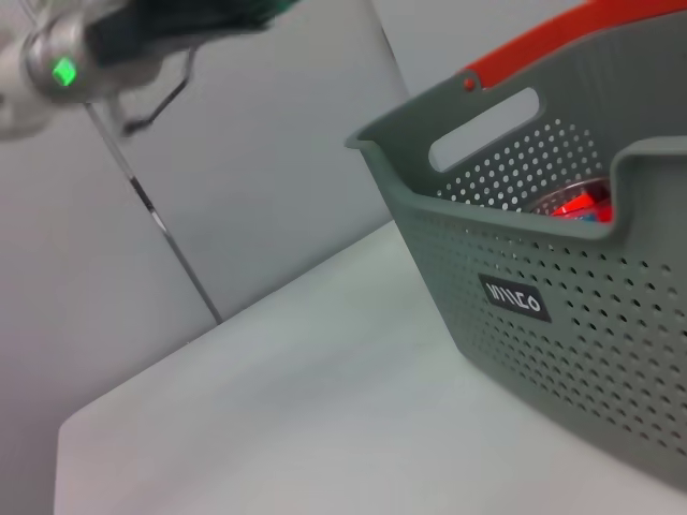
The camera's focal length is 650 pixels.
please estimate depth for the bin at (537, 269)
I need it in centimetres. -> 31.4 centimetres
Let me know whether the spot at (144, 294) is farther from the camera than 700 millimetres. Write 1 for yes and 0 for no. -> 1
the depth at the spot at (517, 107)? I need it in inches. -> 33.1 inches
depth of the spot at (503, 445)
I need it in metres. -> 0.414 metres
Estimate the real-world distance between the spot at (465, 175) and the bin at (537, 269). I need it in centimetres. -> 22.4 centimetres
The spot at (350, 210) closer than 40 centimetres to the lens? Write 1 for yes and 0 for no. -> 0
